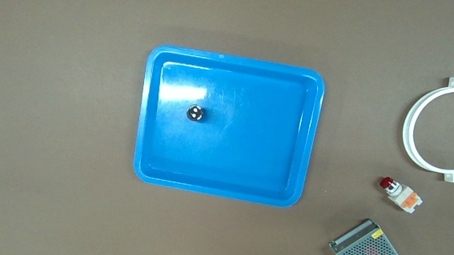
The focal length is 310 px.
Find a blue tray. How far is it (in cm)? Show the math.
Position in the image: (246, 151)
Opposite edges: (141, 110), (312, 140)
Apparent size = √((312 − 141)² + (140 − 110)²) = 174 px
True size ≈ 33.3 cm
Distance = focal length × true size ÷ apparent size = 310 × 33.3 ÷ 174 = 59.3 cm
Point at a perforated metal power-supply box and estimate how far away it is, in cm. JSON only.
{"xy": [365, 250], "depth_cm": 60.8}
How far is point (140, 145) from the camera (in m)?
0.609
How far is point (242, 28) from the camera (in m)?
0.588
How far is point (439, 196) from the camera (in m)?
0.620
